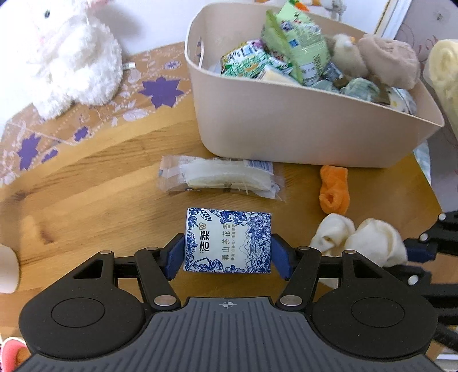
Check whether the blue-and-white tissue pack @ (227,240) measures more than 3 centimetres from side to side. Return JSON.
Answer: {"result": true}
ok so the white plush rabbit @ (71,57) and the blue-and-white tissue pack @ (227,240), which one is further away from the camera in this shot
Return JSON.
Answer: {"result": "white plush rabbit"}
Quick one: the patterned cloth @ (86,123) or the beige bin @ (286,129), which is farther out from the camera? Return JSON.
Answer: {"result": "patterned cloth"}
